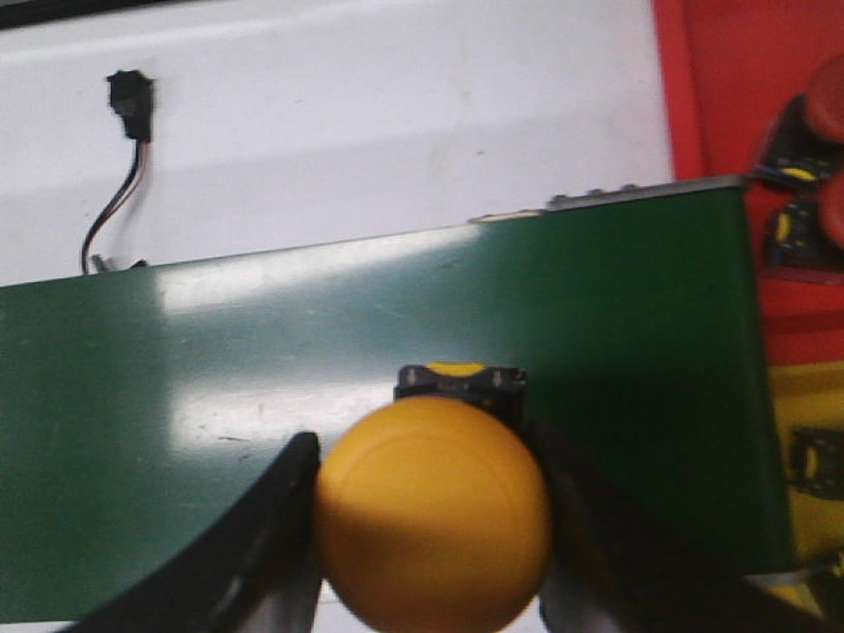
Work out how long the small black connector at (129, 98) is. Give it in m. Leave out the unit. 0.037
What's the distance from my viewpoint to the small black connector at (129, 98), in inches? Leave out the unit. 14.5
